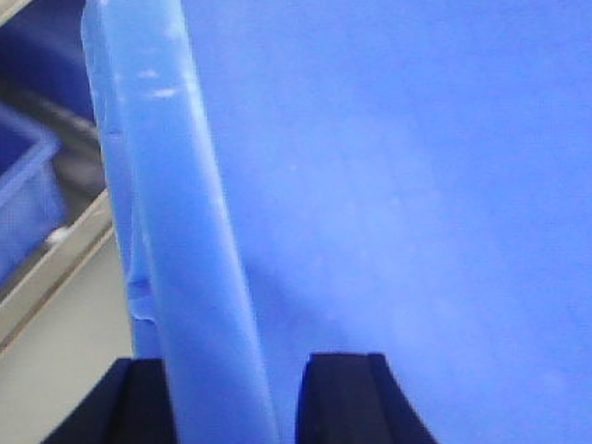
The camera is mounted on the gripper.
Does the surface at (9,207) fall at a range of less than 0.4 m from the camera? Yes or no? no
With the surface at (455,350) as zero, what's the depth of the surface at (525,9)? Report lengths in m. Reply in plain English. The range offset of the surface at (525,9) beyond the surface at (455,350) is 0.072 m.
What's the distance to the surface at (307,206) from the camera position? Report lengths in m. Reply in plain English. From the viewpoint of this photo, the surface at (307,206) is 0.295 m away.
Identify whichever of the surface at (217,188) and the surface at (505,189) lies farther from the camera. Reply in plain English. Of the surface at (217,188) and the surface at (505,189), the more remote from the camera is the surface at (505,189).
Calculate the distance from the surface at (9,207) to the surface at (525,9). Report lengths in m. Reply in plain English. The surface at (9,207) and the surface at (525,9) are 0.626 m apart.
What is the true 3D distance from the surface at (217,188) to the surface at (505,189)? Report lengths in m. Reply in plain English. The 3D distance between the surface at (217,188) and the surface at (505,189) comes to 0.229 m.
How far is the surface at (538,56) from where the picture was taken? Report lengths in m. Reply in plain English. The camera sees the surface at (538,56) at a depth of 0.349 m.
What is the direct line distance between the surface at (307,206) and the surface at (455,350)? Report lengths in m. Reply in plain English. The 3D distance between the surface at (307,206) and the surface at (455,350) comes to 0.084 m.
